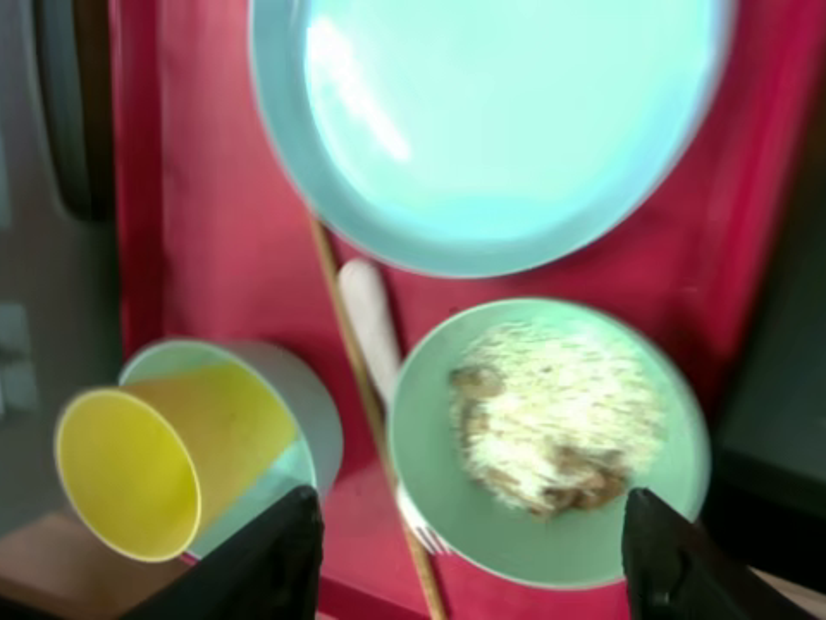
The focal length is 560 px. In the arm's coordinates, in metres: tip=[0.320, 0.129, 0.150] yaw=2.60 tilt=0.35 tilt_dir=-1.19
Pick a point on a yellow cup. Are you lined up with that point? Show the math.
Yellow cup: pixel (172, 479)
Where the gripper would land: (569, 322)
Error right in the image ≈ -0.177 m
Error up in the image ≈ -0.081 m
Image right, in the arm's axes = (cos(yaw), sin(yaw)) = (cos(2.60), sin(2.60)) = (-0.857, 0.516)
Image up, in the arm's axes = (-sin(yaw), cos(yaw)) = (-0.516, -0.857)
Move = error right × image right + error up × image up = -0.177 × (-0.857, 0.516) + (-0.081) × (-0.516, -0.857) = (0.193, -0.022) m
Target = tip + move = (0.320, 0.129) + (0.193, -0.022) = (0.513, 0.107) m
Distance to move = √(0.193² + (-0.022)²) = 0.194 m
Lined up (within 0.02 m)? 0.194 ≥ 0.02, so no
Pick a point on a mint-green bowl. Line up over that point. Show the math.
Mint-green bowl: pixel (558, 553)
Where the gripper would land: (569, 322)
Error right in the image ≈ 0.001 m
Error up in the image ≈ -0.100 m
Image right, in the arm's axes = (cos(yaw), sin(yaw)) = (cos(2.60), sin(2.60)) = (-0.857, 0.516)
Image up, in the arm's axes = (-sin(yaw), cos(yaw)) = (-0.516, -0.857)
Move = error right × image right + error up × image up = 0.001 × (-0.857, 0.516) + (-0.100) × (-0.516, -0.857) = (0.051, 0.086) m
Target = tip + move = (0.320, 0.129) + (0.051, 0.086) = (0.371, 0.215) m
Distance to move = √(0.051² + 0.086²) = 0.100 m
Lined up before the move (within 0.02 m)? 0.100 ≥ 0.02, so no
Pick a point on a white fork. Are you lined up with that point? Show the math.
White fork: pixel (363, 295)
Where the gripper would land: (569, 322)
Error right in the image ≈ -0.097 m
Error up in the image ≈ 0.004 m
Image right, in the arm's axes = (cos(yaw), sin(yaw)) = (cos(2.60), sin(2.60)) = (-0.857, 0.516)
Image up, in the arm's axes = (-sin(yaw), cos(yaw)) = (-0.516, -0.857)
Move = error right × image right + error up × image up = -0.097 × (-0.857, 0.516) + 0.004 × (-0.516, -0.857) = (0.081, -0.053) m
Target = tip + move = (0.320, 0.129) + (0.081, -0.053) = (0.401, 0.076) m
Distance to move = √(0.081² + (-0.053)²) = 0.097 m
Lined up (within 0.02 m)? 0.097 ≥ 0.02, so no
